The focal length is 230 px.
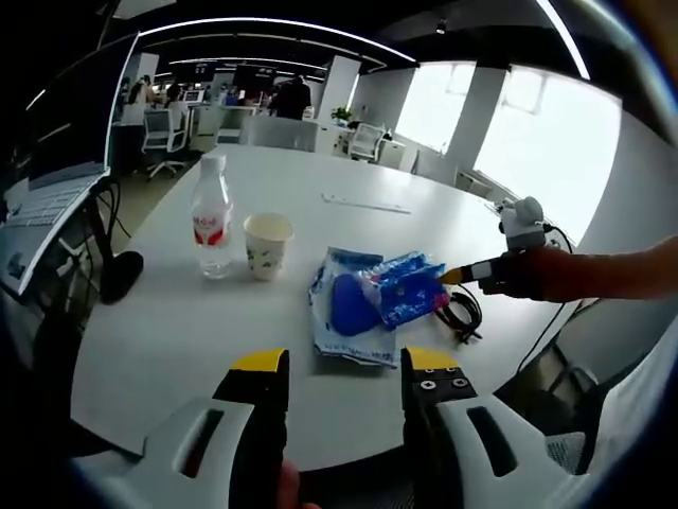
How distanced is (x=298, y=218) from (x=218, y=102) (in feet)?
17.24

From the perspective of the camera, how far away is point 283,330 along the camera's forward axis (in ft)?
0.86

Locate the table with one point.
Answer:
[159, 339]

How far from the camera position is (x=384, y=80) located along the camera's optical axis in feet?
14.94

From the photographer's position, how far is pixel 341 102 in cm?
522.9

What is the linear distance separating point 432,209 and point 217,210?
2.585 ft

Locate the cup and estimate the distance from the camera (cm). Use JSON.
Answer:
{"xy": [267, 244], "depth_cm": 27.3}

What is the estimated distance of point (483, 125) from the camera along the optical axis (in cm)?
230.5

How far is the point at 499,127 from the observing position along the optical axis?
2126mm

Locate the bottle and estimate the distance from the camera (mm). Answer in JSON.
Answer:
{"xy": [213, 228], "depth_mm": 239}

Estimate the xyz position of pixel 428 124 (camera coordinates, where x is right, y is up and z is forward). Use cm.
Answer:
(152.5, 237.0, 344.5)

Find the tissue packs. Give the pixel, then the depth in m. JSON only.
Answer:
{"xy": [371, 297], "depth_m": 0.320}

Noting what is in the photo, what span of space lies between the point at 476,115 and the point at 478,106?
0.504 ft

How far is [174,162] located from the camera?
2099 mm

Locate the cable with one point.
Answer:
(463, 313)

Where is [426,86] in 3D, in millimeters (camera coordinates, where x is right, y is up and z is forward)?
(1612, 3335, 3355)

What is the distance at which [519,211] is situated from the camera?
0.24 meters

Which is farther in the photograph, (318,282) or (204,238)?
(318,282)

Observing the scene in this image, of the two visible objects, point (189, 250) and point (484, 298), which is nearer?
point (189, 250)

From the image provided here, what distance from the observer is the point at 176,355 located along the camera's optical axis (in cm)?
18.0

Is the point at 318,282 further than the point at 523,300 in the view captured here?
No

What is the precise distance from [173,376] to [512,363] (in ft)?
1.69
